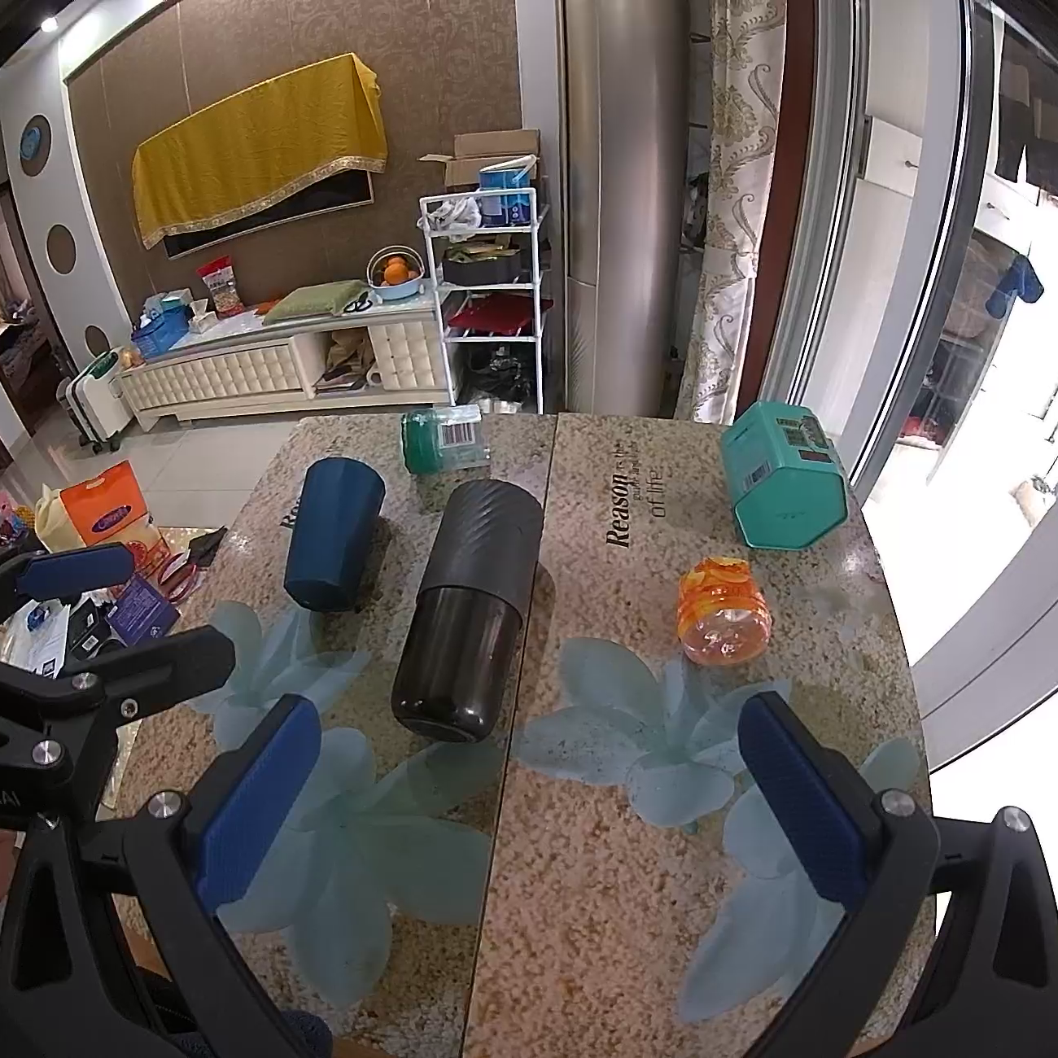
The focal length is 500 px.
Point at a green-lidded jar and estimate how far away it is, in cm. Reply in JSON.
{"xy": [439, 439], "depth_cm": 44.5}
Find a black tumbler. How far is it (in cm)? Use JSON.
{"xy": [476, 589], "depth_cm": 31.3}
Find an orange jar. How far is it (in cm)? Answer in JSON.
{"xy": [724, 622], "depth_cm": 31.0}
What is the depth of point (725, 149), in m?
0.826
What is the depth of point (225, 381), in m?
1.763
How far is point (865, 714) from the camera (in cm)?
30.8
